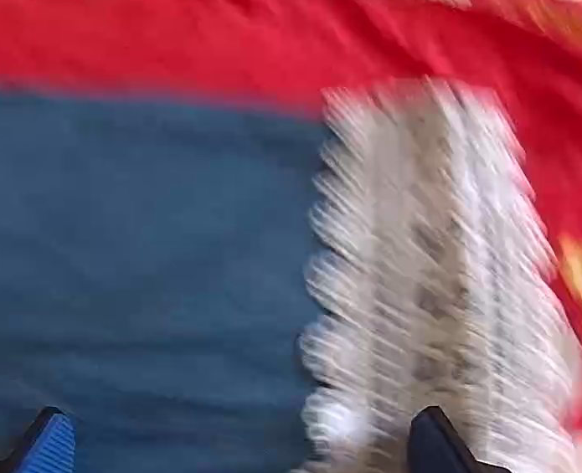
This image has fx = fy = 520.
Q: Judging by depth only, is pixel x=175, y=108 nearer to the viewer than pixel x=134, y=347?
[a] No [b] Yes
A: a
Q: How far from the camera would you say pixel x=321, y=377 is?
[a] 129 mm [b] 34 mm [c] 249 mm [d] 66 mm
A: a
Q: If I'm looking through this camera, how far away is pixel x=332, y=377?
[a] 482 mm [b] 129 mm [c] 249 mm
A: b
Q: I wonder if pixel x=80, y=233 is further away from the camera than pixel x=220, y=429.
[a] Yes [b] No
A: a
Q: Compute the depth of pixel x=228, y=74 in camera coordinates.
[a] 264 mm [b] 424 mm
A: a
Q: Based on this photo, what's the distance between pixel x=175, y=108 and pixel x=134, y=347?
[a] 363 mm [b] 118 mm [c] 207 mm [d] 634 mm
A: b
